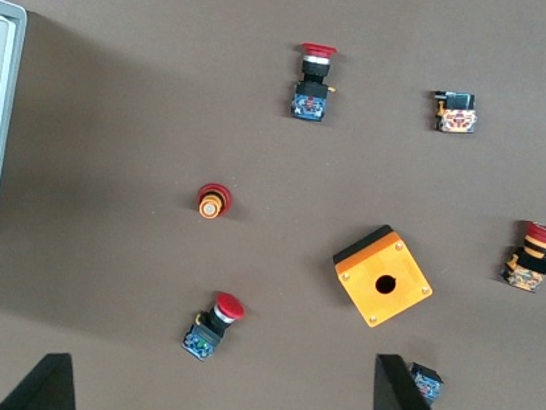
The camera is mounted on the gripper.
Prompt: how far apart the surface at <229, 159> and the surface at <66, 165>
Say it as you would aloud.
Response: Seven inches.

Prompt: I'd like the distance from the camera to the surface at <253, 266>. Say it as you would aloud.
Response: Twenty-four inches.

Prompt: So how far away from us is the surface at <66, 261> in this picture? Say it as you would aloud.
Response: Twenty-four inches.

Prompt: How far from the camera would you say the surface at <426, 270> is? Say it as you would aloud.
Response: Twenty-four inches.

Prompt: Tell me the distance between the camera and the surface at <66, 165>. Say it as you would aloud.
Response: Twenty-three inches.

Prompt: what depth is the surface at <229, 159> at
Say it as you would aloud.
Response: Twenty-three inches.

Prompt: Let me know the depth of the surface at <3, 87>. Say it as you would aloud.
Response: Twenty-one inches.

Prompt: Say the depth of the surface at <200, 273>. Say it as you would aloud.
Response: Twenty-four inches.

